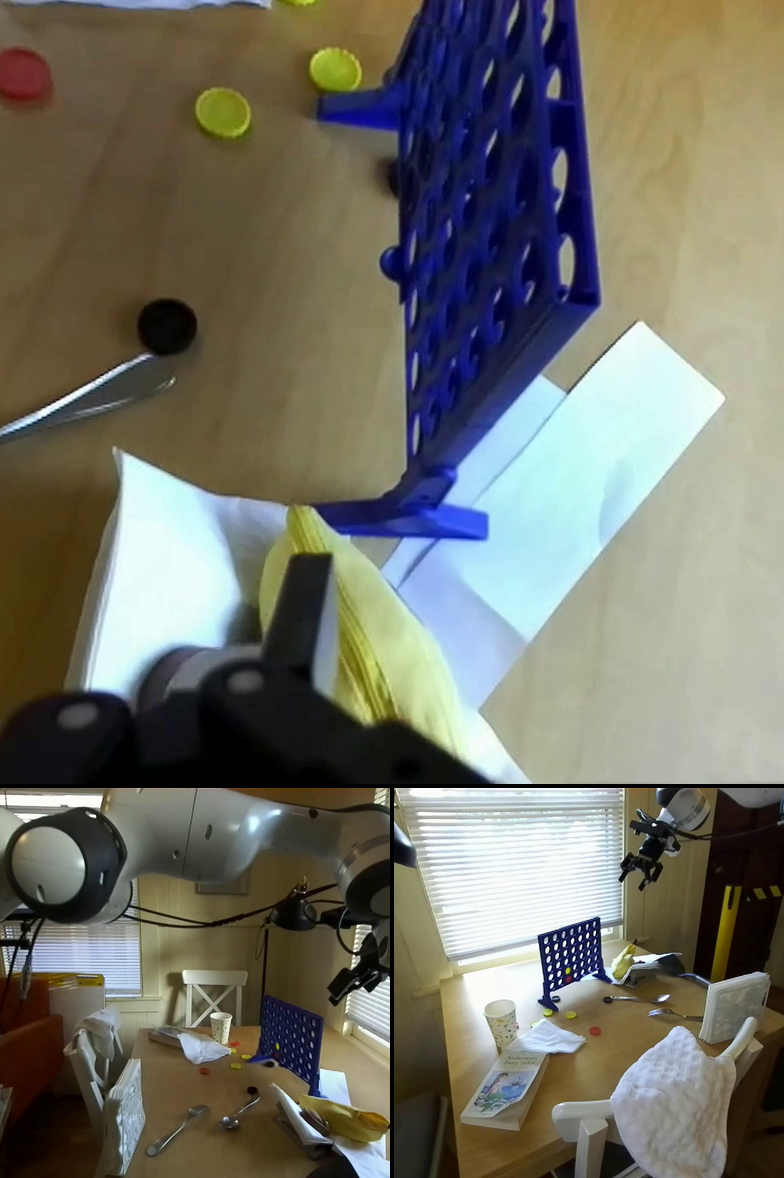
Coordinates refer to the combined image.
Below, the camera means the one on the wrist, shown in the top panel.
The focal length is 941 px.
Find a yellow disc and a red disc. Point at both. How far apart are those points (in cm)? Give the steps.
Yellow disc: pixel (222, 113), depth: about 56.6 cm
Red disc: pixel (19, 75), depth: about 54.0 cm
Gap in the image plane: about 11.1 cm
Depth gap = 56.6 - 54.0 = 2.6 cm
Distance = sqrt(gap in the image plane^2 + depth gap^2) = sqrt(11.1^2 + 2.6^2) = 11.4 cm
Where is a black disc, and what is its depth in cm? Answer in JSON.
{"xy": [165, 326], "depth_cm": 51.2}
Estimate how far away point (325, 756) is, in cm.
9.3
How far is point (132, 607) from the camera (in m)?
0.398
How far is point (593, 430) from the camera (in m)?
0.562
